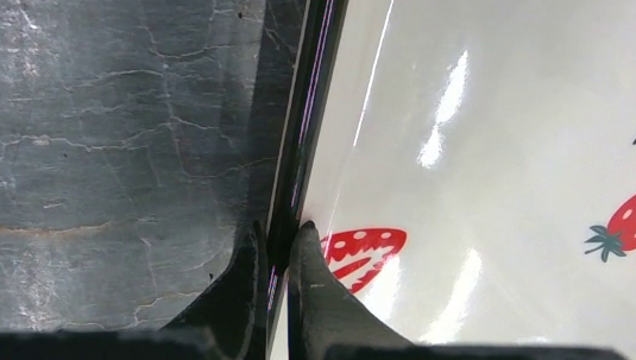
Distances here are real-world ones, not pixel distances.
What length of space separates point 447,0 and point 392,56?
1.9cm

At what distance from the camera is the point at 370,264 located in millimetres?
174

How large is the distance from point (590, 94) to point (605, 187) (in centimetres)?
4.2

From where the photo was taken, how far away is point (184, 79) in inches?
4.86

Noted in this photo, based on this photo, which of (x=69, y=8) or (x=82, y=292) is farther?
(x=82, y=292)

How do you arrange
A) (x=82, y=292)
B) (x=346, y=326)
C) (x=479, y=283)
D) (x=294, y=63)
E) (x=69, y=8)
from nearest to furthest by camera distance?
(x=346, y=326) → (x=69, y=8) → (x=294, y=63) → (x=82, y=292) → (x=479, y=283)

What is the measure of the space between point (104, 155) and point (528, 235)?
0.475ft

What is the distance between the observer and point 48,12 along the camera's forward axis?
10.7 centimetres

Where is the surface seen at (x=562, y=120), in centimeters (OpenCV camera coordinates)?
(7.5, -1.8, 16.2)

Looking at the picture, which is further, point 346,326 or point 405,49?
point 405,49

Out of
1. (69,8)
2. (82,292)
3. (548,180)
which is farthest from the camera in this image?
(548,180)

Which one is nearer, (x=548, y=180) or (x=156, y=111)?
(x=156, y=111)

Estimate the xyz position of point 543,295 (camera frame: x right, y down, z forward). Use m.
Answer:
(0.090, 0.046, 0.210)

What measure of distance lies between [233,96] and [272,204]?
3.6 cm

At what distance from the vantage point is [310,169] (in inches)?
5.79

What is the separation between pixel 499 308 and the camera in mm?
207

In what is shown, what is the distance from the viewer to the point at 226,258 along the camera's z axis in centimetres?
15.9

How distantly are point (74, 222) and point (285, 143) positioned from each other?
6.2 centimetres

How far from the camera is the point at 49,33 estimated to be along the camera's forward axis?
109 millimetres

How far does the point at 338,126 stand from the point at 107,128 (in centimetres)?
6.1

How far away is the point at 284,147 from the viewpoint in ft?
0.474

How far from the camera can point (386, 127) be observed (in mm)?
147

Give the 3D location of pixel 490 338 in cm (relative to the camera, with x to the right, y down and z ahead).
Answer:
(7.1, 6.5, 21.6)
